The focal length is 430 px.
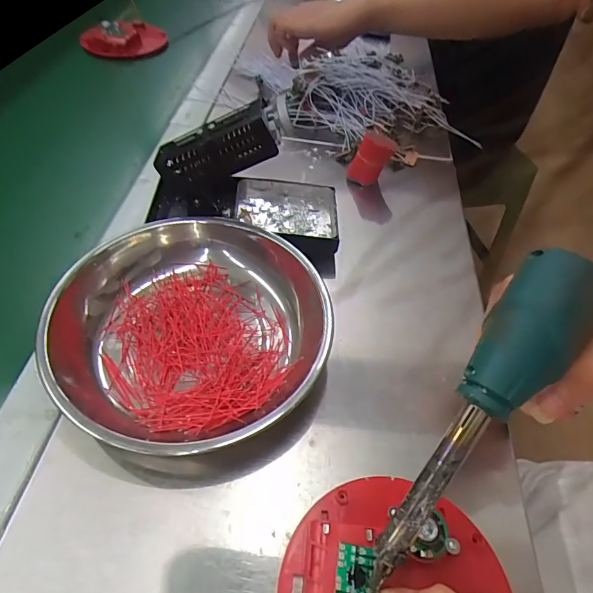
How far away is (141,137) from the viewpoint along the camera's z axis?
81.8 cm

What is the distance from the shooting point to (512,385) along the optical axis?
20.2 centimetres

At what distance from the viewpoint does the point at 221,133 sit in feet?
1.040

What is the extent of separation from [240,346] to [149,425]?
3.19 inches

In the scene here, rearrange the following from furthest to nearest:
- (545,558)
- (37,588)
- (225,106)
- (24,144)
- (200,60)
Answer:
(200,60), (24,144), (225,106), (545,558), (37,588)

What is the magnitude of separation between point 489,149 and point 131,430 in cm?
90.2

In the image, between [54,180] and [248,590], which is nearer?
[248,590]

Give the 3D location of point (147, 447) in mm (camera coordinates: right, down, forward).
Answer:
(-83, 84, 238)

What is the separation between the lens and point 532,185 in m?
1.026

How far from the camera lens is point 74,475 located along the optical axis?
256 millimetres

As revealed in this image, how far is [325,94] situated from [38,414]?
446 mm

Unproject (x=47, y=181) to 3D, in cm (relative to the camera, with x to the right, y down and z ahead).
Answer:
(-51.8, -23.9, 89.2)

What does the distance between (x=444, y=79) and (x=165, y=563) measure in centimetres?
76.3

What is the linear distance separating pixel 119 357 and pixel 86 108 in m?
0.599

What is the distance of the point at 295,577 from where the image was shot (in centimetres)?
23.5

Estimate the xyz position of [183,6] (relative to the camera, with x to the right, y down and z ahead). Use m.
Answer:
(-0.235, -0.604, 0.893)

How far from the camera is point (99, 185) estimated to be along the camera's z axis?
3.060 feet

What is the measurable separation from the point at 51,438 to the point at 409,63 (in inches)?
32.83

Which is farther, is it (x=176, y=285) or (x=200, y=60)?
(x=200, y=60)

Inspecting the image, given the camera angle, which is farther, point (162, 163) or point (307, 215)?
point (307, 215)

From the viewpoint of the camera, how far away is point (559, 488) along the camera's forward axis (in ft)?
1.208

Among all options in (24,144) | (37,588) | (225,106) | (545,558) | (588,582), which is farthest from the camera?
(24,144)

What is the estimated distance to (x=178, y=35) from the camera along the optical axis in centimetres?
103.6
